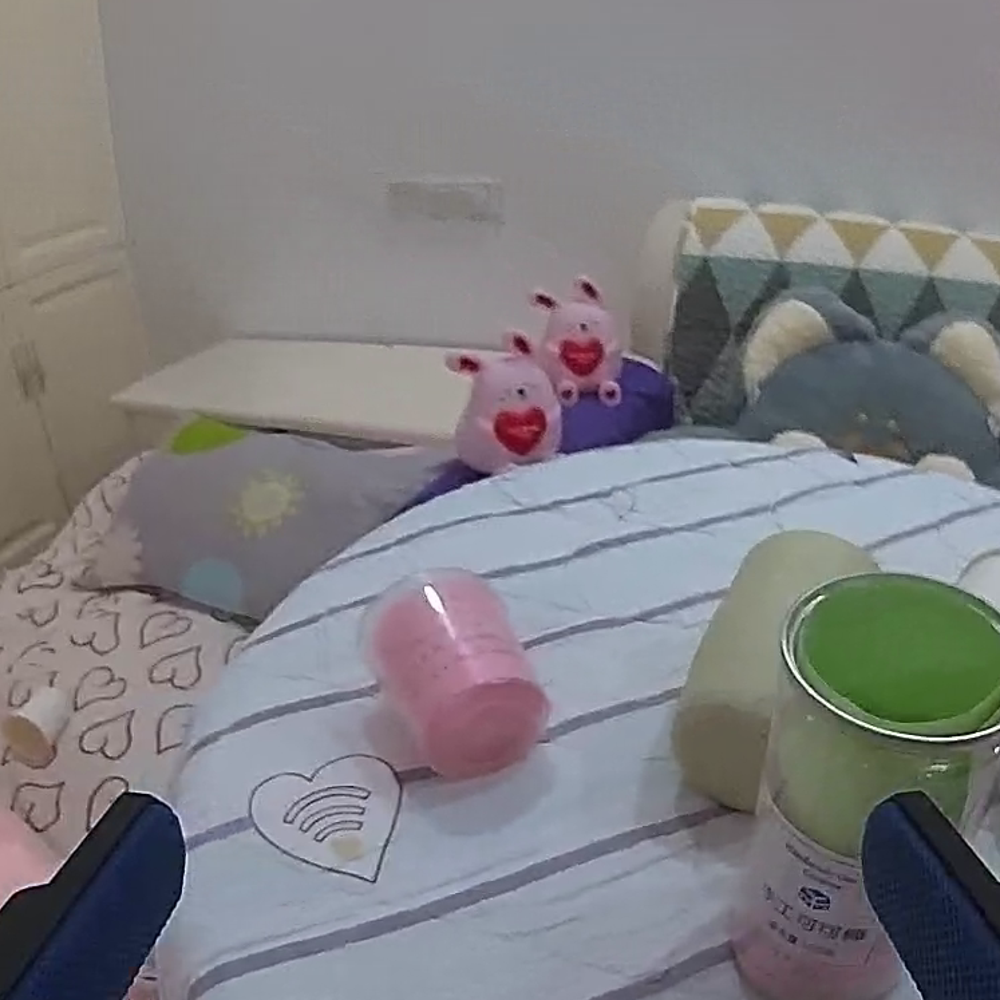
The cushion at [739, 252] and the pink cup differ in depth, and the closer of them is the pink cup.
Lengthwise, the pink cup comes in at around 9 centimeters.
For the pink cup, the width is 6 centimeters.
